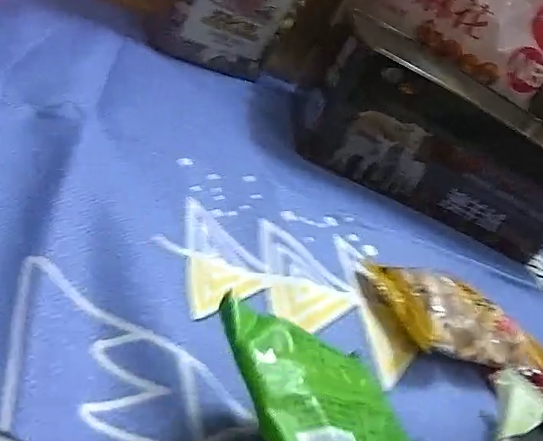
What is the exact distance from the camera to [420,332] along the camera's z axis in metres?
0.23

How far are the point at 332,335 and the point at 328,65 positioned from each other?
0.21m

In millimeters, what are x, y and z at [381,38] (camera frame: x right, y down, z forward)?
(69, -124, 369)

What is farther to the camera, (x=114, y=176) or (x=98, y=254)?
(x=114, y=176)

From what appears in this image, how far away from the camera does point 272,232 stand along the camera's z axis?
266mm

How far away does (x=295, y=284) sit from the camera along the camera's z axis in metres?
0.24

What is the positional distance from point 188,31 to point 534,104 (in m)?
0.34

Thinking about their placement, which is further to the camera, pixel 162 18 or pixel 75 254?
pixel 162 18

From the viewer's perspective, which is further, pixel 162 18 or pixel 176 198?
pixel 162 18

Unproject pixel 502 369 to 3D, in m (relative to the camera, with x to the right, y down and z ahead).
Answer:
(0.109, 0.069, 0.249)

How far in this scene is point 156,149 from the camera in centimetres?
27.1

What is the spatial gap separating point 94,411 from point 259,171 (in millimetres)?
177

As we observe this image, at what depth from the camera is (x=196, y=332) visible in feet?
0.64

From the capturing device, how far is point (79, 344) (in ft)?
0.54

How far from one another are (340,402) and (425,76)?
0.794 ft

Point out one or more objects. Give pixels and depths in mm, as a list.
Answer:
- green snack packet (328, 421): 136 mm

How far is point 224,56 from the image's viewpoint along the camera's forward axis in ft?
1.36

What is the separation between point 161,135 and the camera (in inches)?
11.26
